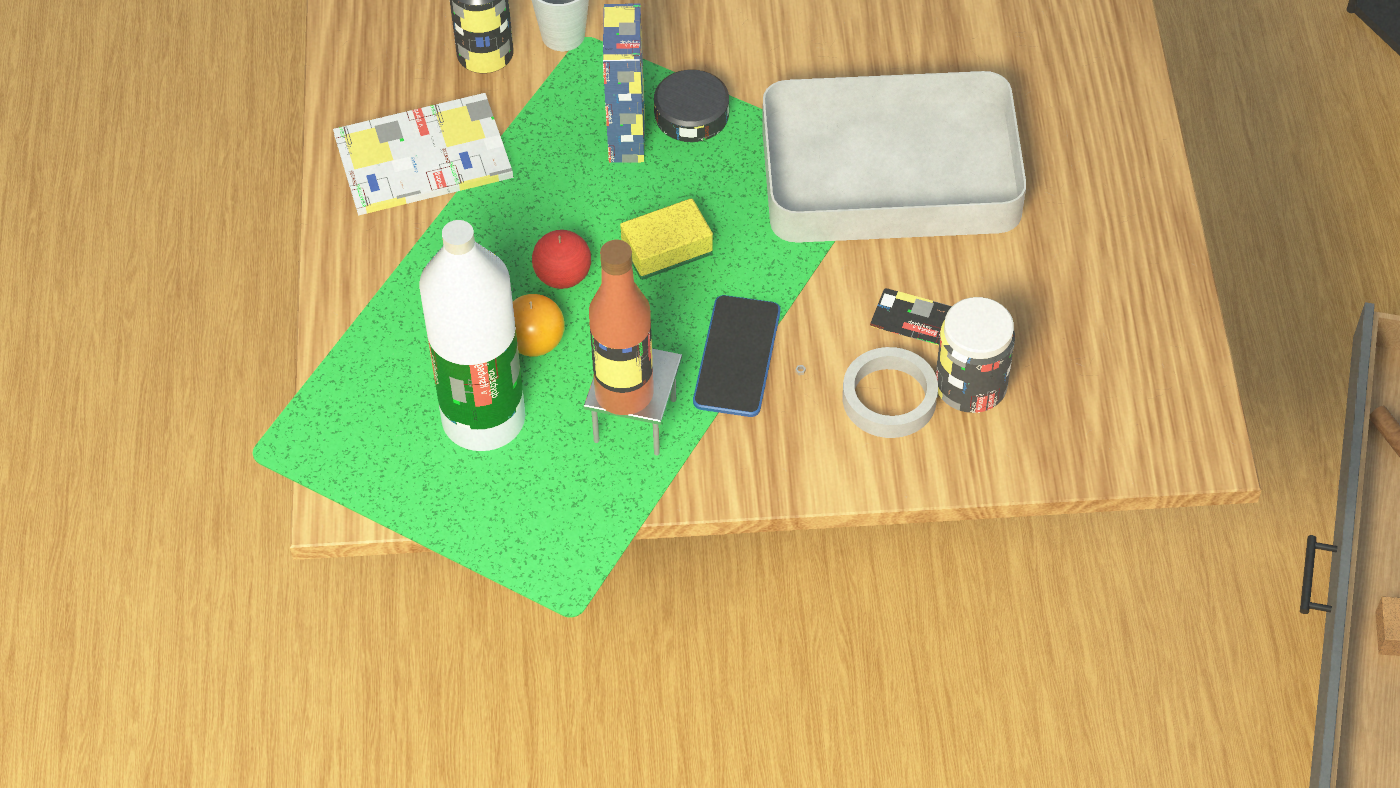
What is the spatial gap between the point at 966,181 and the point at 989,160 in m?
0.04

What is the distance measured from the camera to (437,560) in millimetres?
3409

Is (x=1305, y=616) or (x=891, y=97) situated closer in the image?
(x=891, y=97)

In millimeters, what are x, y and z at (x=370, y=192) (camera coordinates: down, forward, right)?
(-223, 2866, -365)

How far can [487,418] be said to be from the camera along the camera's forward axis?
263.6 centimetres

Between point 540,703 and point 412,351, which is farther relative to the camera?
point 540,703

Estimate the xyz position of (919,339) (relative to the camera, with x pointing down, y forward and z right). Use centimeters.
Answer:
(-5.8, 276.1, 23.4)

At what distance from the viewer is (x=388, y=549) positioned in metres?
2.64

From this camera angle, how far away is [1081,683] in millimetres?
3297

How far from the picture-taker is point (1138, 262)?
2.82 m

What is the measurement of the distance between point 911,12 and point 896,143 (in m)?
0.21

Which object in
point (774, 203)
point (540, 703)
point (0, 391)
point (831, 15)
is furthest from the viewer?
point (0, 391)

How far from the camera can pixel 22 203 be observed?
375.8 cm

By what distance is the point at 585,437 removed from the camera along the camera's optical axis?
269.2 cm

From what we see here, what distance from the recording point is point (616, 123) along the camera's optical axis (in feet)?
9.33

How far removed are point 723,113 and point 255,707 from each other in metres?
1.00

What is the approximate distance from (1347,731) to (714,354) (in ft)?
2.85
